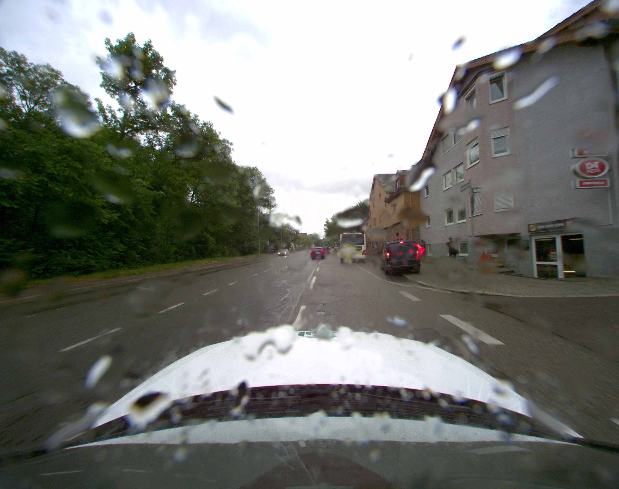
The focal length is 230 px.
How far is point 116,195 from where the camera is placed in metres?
14.7

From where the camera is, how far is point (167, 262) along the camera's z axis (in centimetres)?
2135

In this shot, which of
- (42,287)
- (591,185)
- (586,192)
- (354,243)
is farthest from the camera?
(354,243)

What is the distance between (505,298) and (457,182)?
12.2 meters

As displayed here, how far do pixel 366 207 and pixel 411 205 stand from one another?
2452cm

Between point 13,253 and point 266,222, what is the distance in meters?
53.0

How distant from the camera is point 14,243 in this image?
10.6 m

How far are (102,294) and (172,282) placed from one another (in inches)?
116

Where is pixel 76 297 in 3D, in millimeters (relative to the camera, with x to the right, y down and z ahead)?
(-8498, 1903, 8279)

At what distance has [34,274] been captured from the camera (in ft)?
37.6

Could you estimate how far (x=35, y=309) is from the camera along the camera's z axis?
650 cm

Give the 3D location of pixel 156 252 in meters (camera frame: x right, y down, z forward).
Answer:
(-13.89, 0.87, 20.44)

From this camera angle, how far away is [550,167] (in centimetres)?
966

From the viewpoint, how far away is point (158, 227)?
20.0 m

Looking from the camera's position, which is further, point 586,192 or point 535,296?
point 586,192

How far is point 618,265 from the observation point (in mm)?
7521

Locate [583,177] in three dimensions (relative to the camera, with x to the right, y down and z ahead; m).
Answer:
(9.13, -2.20, 7.84)

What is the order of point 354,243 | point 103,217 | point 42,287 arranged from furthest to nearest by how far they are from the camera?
point 354,243 > point 103,217 > point 42,287

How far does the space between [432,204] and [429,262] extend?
5605mm

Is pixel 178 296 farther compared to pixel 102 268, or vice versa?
pixel 102 268

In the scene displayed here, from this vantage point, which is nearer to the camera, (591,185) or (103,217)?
(591,185)

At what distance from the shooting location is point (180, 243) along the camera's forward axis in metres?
23.5

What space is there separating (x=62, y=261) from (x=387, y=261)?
678 inches
